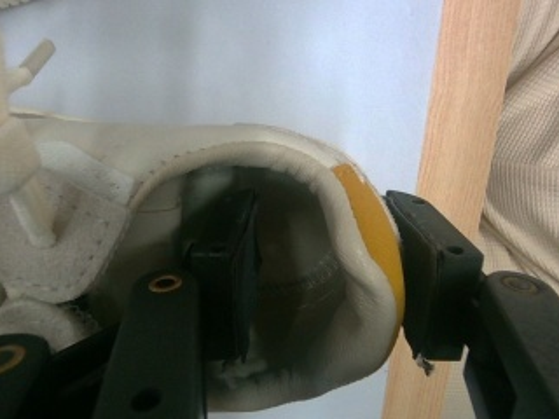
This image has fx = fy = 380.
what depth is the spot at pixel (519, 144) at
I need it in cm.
22.2
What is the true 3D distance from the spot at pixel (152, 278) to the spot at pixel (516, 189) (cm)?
22.1
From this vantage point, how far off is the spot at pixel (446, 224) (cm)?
8.6
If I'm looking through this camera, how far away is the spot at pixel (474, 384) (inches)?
2.7
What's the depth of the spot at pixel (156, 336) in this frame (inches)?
2.3
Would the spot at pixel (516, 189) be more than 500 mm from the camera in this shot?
no
